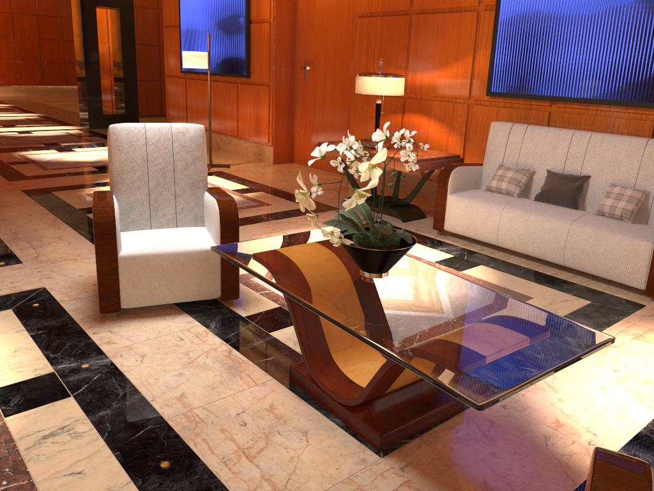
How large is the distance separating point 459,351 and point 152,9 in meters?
13.1

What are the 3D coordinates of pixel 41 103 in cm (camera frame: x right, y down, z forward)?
(-815, -341, 1613)

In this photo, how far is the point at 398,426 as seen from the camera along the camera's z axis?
2072 millimetres

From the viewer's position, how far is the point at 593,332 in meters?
1.91

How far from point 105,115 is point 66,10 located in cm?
1223

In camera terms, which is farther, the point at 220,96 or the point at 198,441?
the point at 220,96

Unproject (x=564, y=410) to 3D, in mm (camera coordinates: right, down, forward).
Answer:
(974, 771, 2324)

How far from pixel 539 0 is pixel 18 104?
49.1 ft

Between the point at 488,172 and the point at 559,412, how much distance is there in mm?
2742

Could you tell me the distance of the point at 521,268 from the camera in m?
4.00

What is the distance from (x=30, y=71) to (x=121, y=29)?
1167cm

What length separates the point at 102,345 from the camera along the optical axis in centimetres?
270

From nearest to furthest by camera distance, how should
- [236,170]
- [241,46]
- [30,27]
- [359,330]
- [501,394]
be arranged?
[501,394]
[359,330]
[236,170]
[241,46]
[30,27]

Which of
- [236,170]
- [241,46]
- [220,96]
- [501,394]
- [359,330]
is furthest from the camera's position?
[220,96]

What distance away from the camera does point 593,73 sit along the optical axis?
423cm

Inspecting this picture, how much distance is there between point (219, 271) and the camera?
3113 mm

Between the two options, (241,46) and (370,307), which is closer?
(370,307)

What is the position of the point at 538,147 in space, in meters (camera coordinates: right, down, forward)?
(1.64, -0.59, 4.41)

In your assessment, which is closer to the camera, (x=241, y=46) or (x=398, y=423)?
(x=398, y=423)

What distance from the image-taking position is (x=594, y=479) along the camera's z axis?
1065 mm

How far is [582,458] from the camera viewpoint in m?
2.04

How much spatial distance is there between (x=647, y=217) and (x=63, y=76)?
21.5 m

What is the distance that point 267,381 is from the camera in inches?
96.6
